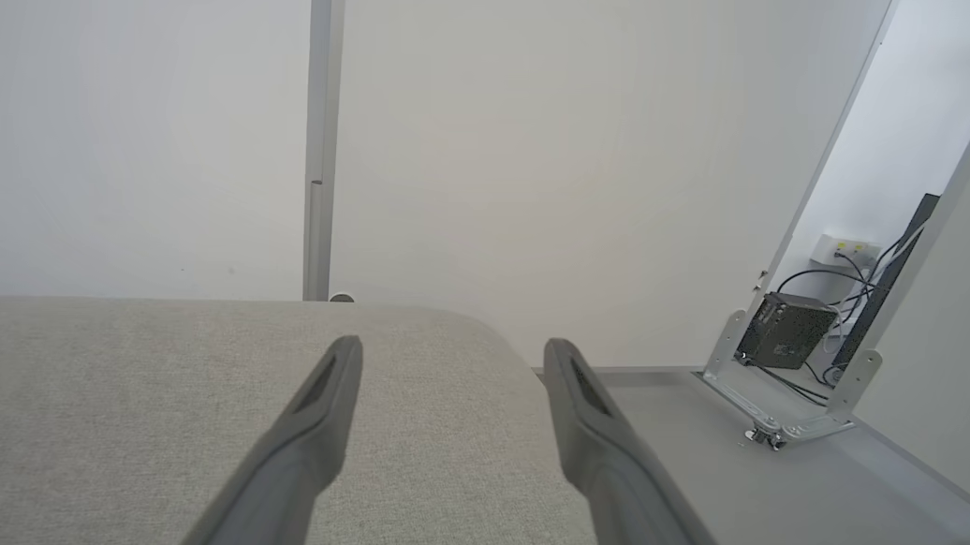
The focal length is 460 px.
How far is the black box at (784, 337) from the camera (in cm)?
129.4
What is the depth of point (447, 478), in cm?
31.4
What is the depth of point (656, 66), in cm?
73.5
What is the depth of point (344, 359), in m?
0.099
